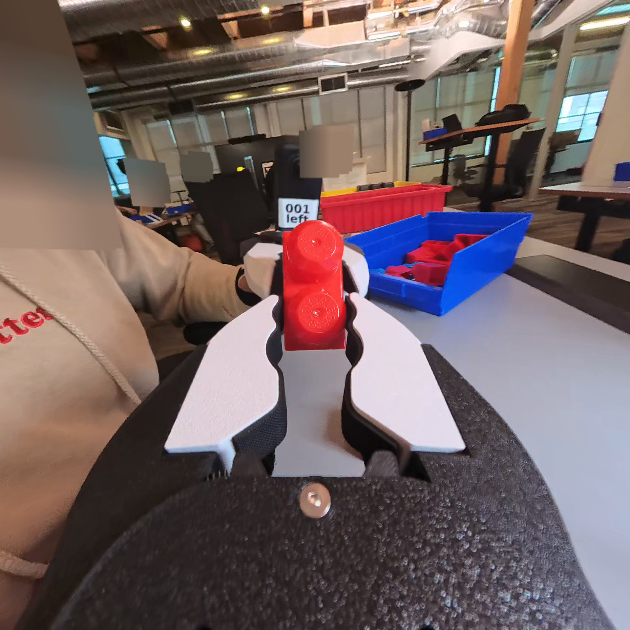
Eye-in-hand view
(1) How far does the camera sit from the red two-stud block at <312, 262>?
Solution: 0.119 m
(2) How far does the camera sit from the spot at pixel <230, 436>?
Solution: 0.064 m
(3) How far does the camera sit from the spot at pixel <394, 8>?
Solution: 4.048 m
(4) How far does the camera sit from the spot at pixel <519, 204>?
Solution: 4.584 m
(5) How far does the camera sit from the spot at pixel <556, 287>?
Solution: 0.439 m
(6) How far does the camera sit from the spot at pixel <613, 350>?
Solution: 0.297 m
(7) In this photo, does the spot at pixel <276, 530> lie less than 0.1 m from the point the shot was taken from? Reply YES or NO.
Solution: YES
